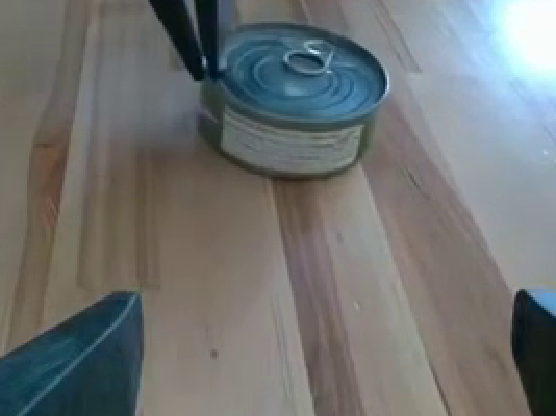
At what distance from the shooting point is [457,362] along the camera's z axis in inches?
9.35

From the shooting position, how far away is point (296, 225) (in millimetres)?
278

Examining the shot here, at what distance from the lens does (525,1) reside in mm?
488

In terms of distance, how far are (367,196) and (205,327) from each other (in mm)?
104

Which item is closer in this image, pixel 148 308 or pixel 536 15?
pixel 148 308

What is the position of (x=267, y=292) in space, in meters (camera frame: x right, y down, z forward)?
(-0.004, 0.031, 0.250)

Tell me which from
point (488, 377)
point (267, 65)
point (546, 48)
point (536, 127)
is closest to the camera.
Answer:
point (488, 377)

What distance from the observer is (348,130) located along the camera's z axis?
29.7 cm

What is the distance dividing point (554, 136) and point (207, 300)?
220 mm

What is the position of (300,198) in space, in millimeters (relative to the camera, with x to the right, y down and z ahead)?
(10, -4, 292)

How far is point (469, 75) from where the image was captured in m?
0.394

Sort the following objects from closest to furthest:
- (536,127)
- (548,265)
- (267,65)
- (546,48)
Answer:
(548,265)
(267,65)
(536,127)
(546,48)

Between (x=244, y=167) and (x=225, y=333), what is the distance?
93 mm

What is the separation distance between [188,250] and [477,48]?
25.5 centimetres

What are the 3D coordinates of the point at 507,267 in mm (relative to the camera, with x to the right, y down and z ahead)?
(94, 24, 278)

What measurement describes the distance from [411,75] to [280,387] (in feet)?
0.740

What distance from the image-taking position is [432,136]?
34.2 cm

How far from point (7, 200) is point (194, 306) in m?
0.090

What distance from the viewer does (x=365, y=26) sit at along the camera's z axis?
0.425 metres

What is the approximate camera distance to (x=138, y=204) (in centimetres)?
27.4

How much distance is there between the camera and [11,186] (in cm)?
27.2

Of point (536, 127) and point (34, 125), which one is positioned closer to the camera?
point (34, 125)

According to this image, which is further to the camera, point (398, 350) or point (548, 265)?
point (548, 265)
